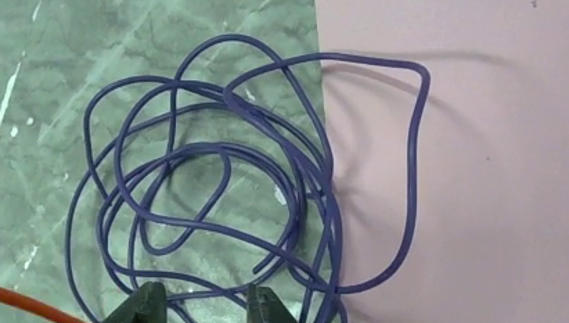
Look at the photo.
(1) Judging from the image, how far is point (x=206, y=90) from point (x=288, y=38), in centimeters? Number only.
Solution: 2.9
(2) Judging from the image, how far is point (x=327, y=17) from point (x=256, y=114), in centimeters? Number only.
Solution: 3.3
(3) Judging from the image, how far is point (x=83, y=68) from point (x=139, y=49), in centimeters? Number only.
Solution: 2.4
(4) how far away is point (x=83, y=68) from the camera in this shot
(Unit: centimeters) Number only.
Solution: 20.8
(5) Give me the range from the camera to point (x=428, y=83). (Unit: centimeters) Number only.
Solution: 16.2
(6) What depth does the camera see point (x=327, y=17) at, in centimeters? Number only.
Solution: 17.3
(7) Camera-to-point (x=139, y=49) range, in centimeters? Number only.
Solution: 19.9
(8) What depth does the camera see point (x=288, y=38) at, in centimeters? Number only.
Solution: 17.9
